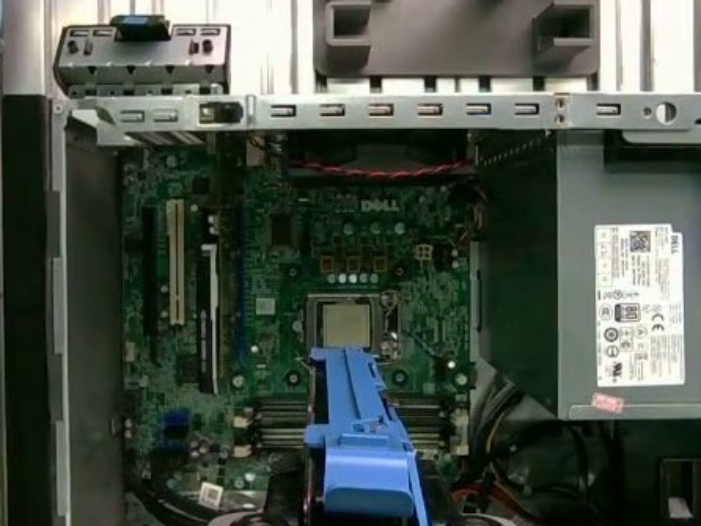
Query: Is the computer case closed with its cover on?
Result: No, the case is open and the parts inside can be seen.
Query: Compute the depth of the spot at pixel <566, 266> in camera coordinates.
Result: Approximately 30.1cm.
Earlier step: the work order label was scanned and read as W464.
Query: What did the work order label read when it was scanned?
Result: The work order label read W464.
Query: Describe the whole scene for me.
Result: The photo looks down into an open Dell desktop computer case with a green motherboard inside. A grey power-supply box with a white label is on the right, and a bright blue part reaches up from the bottom edge toward the processor. Slots line the left side of the board, and cables run along the bottom.
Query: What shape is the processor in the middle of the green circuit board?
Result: It is roughly square.
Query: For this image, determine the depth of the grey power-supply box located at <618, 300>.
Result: That's 30.3cm.
